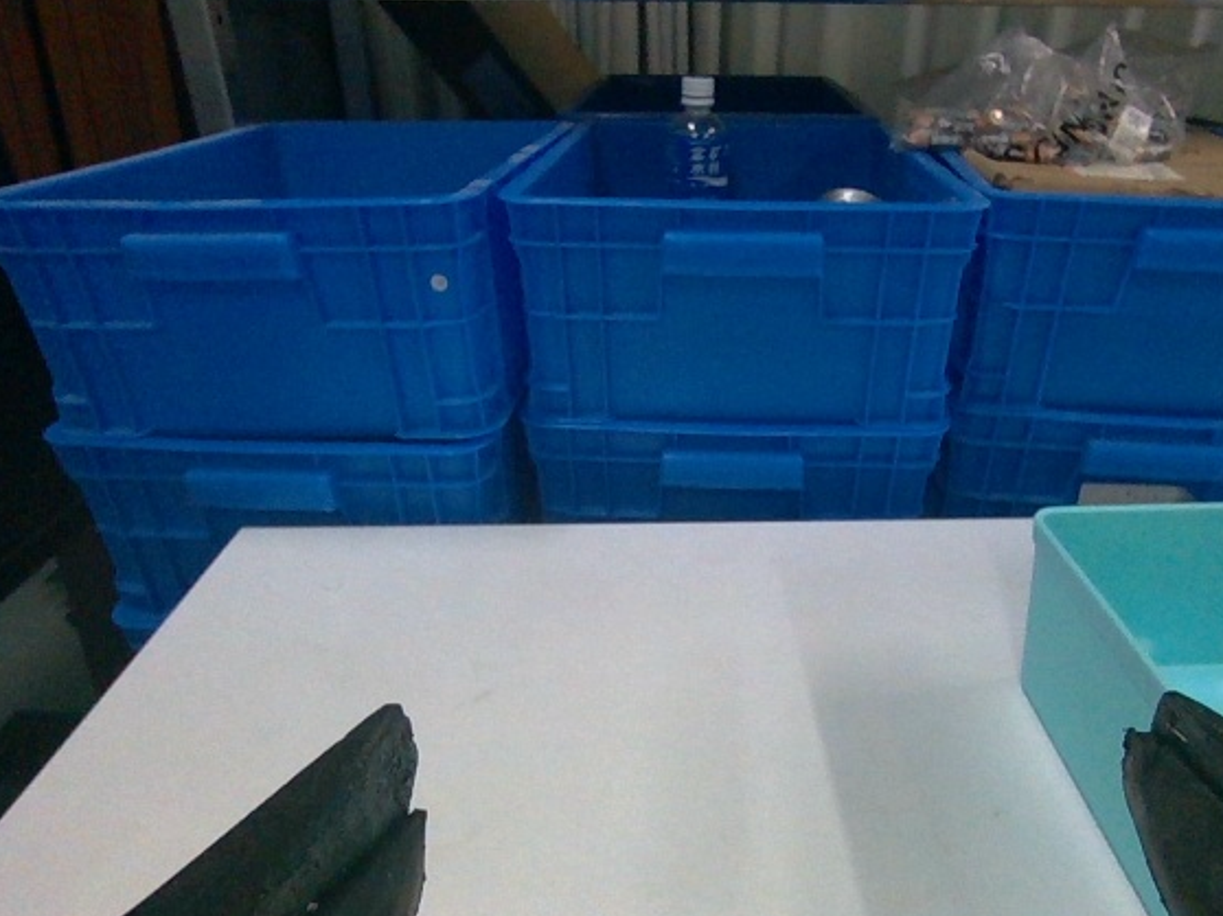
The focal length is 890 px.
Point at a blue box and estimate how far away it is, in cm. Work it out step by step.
Location: (1116, 303)
Edges: (1156, 415), (1168, 200)
Apparent span = sqrt((1168 - 1156)**2 + (415 - 200)**2) = 215 px
Actual span ~ 15.5 cm
Depth = focal length * actual span / apparent span = 890 * 15.5 / 215 = 64.2 cm
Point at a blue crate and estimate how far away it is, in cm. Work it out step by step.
Location: (770, 307)
Edges: (522, 270), (963, 270)
Apparent span = 963 - 522 = 441 px
Actual span ~ 28.6 cm
Depth = focal length * actual span / apparent span = 890 * 28.6 / 441 = 57.7 cm
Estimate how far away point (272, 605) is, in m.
0.529
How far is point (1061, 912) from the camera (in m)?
0.351
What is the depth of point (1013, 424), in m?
0.662
